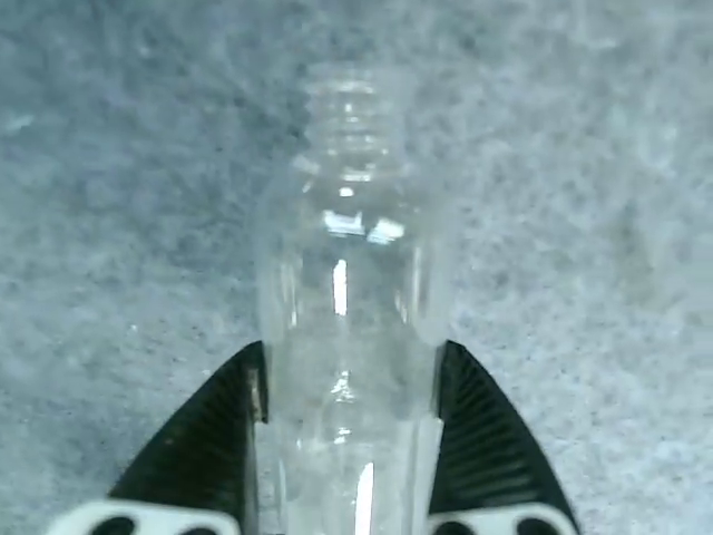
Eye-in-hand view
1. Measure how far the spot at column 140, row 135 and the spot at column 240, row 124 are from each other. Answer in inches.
0.9 inches.
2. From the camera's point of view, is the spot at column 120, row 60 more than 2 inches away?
Yes.
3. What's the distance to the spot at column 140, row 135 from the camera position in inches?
4.6 inches.
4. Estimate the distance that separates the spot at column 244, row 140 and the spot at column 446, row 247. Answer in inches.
2.1 inches.
